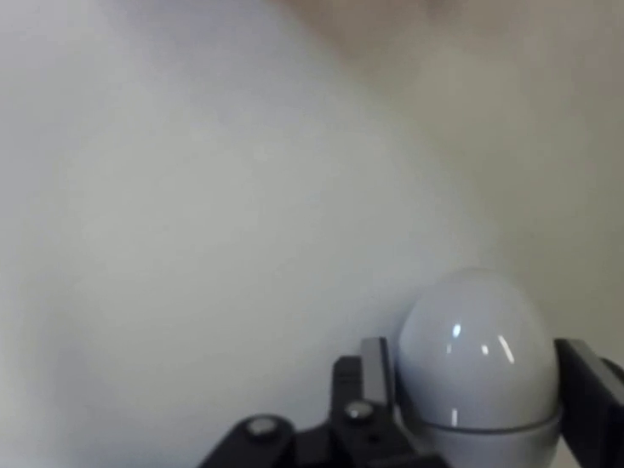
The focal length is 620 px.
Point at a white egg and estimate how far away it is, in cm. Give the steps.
Position in the image: (476, 360)
Endpoints: (407, 393), (557, 377)
Span in pixels = sqrt((557 - 407)^2 + (393 - 377)^2) = 151 px
Actual span ≈ 3.6 cm
Depth = focal length * actual span / span in pixels = 620 * 3.6 / 151 = 14.8 cm
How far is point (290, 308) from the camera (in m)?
0.165
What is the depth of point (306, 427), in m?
0.171
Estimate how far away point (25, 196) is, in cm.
15.8
